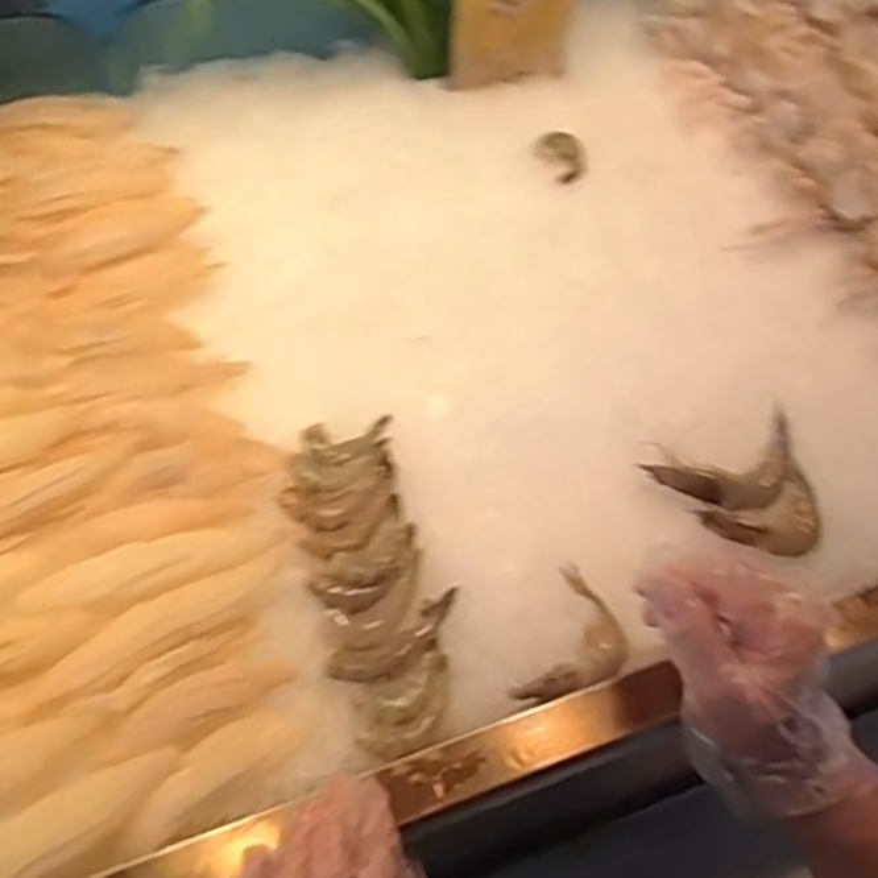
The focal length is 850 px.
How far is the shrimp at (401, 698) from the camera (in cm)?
43.9
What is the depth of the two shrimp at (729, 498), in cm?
51.1
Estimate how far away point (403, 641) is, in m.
0.448
